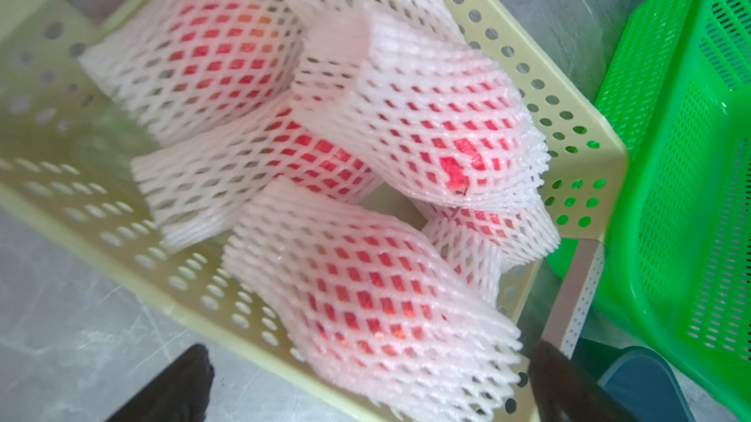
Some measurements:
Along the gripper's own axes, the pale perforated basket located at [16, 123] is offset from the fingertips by 15.0 cm left, 4.3 cm up and 7.1 cm forward.
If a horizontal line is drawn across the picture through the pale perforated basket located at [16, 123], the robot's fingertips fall below it.
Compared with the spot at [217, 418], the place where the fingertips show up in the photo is higher.
